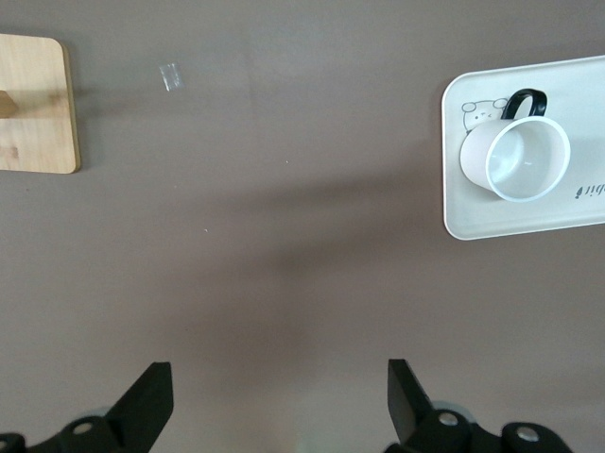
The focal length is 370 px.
After turning this image 90 degrees to the right, is the black handle in the bottom or top half? bottom
If only the right half of the picture were kept, would the tray near (475, 214) be cropped out? no
Would a small pan to the left move the tray near (475, 214) closer to the edge of the picture? yes
Suppose the black handle were carried across to the other side of the gripper. Would the gripper then be to the left of it, as the camera sees it? no
